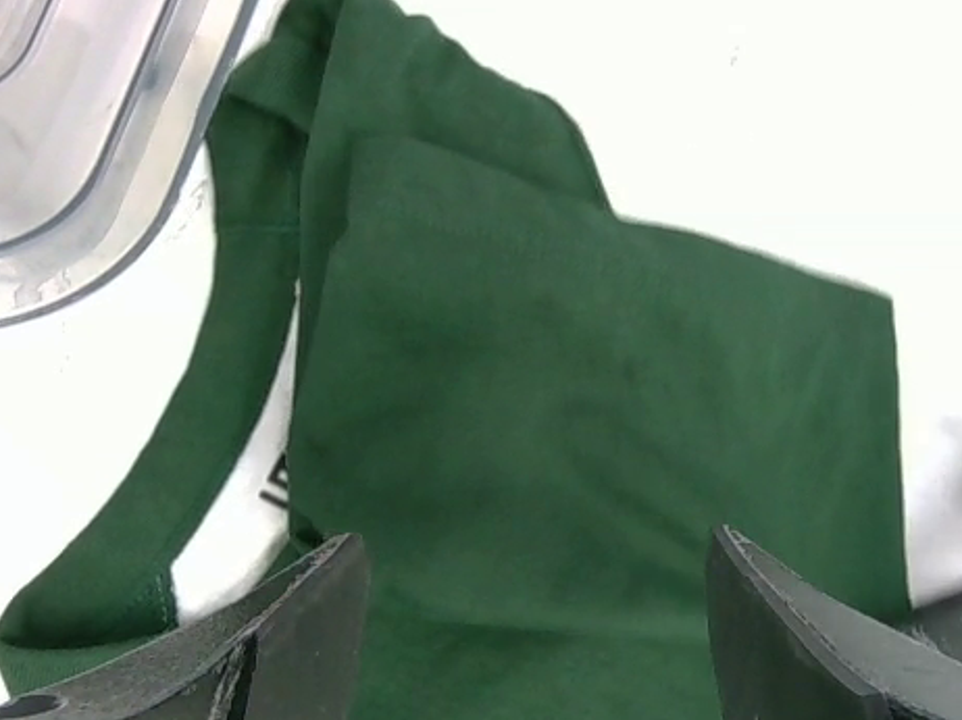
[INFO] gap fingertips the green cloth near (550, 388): 107 millimeters
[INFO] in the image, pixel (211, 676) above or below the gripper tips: below
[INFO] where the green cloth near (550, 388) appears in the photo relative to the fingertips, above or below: above
